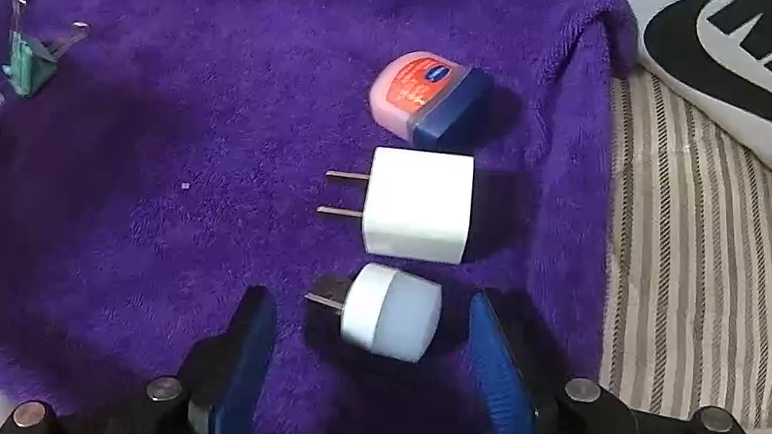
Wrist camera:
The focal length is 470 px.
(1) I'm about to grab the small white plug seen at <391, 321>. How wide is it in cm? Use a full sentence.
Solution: To grasp the small white plug seen at <391, 321>, the gripper must open about 2.2 centimeters.
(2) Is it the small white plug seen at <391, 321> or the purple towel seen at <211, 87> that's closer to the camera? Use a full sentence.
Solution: In the comparison between the small white plug seen at <391, 321> and the purple towel seen at <211, 87>, the closer to the camera is the small white plug.
